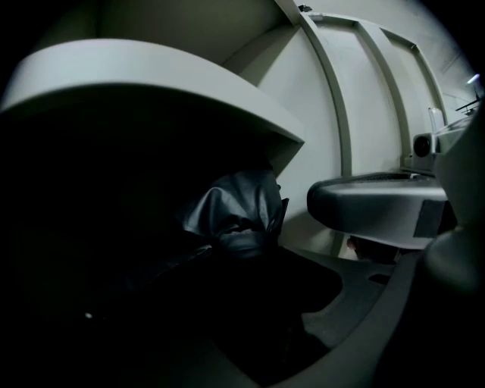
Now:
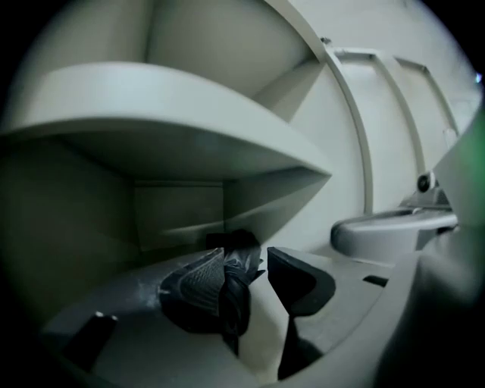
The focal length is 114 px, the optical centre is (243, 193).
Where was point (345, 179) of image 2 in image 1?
[321, 145]
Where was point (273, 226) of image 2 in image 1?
hidden
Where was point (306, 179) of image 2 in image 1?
[278, 146]
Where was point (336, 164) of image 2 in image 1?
[310, 128]
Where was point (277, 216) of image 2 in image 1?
hidden
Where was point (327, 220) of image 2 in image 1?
[302, 190]
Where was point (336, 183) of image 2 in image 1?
[310, 149]
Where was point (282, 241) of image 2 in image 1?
hidden
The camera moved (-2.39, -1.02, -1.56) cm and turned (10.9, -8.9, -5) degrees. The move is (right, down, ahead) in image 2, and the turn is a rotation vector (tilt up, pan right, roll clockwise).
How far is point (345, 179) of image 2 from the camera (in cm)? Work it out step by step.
Match in image 1: (321, 145)
Lens distortion: too large to triangulate
Depth by eye ≈ 13.2 cm
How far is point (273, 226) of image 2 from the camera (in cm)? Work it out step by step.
Match in image 1: hidden, so can't triangulate
Depth by eye ≈ 24.8 cm
